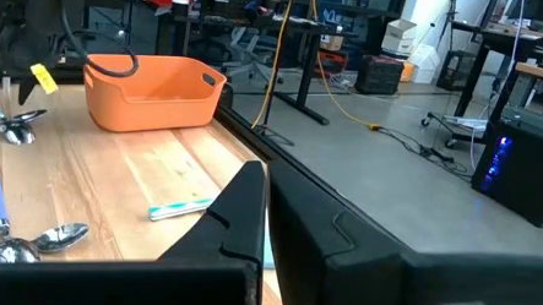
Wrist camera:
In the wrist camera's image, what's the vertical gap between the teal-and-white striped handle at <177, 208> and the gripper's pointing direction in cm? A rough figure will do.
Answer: 18 down
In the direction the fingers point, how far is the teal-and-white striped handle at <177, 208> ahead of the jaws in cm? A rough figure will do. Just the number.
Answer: 25
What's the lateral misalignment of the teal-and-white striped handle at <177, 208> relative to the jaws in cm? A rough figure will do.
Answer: 6 to the left
